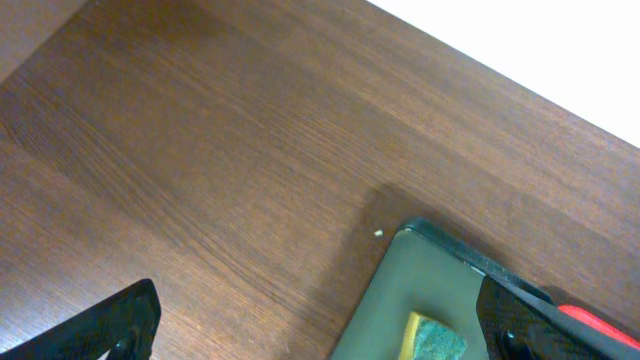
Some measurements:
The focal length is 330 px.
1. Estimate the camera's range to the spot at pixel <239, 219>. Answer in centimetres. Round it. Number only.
37
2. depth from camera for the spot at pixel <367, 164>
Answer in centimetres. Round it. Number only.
40
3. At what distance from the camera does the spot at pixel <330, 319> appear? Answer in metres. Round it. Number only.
0.35
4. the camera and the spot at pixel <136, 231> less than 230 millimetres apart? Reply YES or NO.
NO.
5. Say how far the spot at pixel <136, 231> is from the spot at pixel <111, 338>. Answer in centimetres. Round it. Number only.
32
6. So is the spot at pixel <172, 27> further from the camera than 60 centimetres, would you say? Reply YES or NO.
NO.
